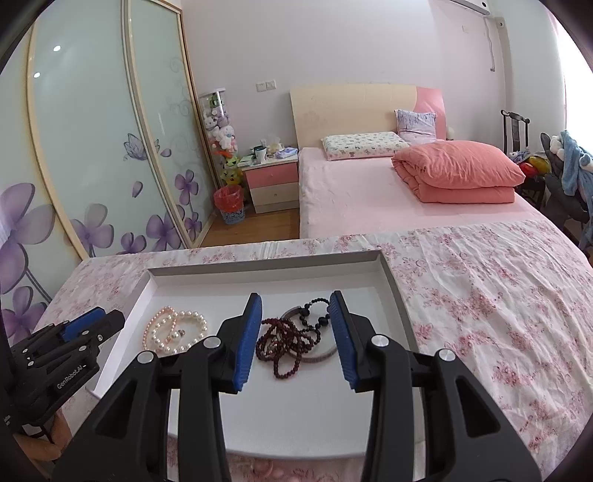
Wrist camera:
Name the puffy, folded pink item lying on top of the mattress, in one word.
Quilt

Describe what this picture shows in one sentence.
A black gripper with blue-padded fingers is held over a white tray of beaded jewelry on a floral cloth, with a pink bed, a nightstand and a flower-decorated wardrobe in the bedroom behind.

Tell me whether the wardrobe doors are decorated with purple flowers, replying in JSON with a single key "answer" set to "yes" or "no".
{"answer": "yes"}

From the camera's point of view, is the red beads at (287, 343) more than 10 inches away? Return a boolean.
false

Depth order question: does the spot at (415, 123) come after the spot at (384, 168) going away from the camera? Return a boolean.
true

